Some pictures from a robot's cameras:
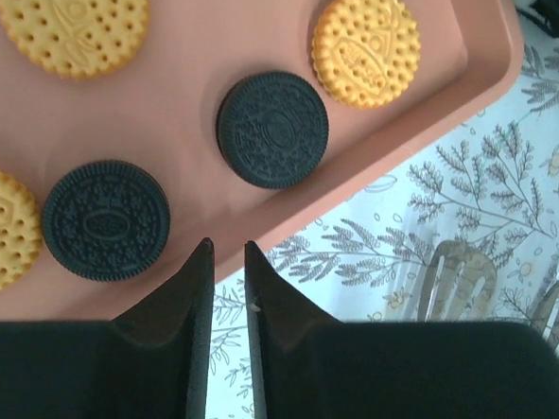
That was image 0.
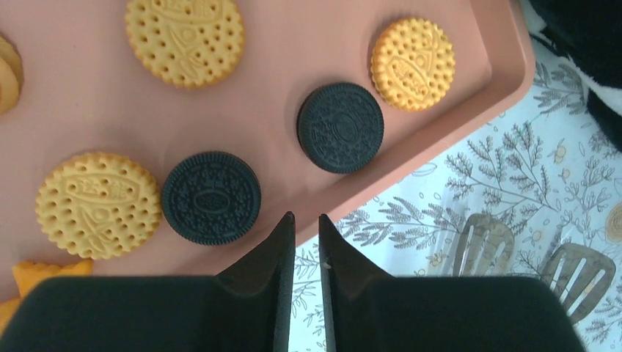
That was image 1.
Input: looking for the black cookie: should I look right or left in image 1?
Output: left
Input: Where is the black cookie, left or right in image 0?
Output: left
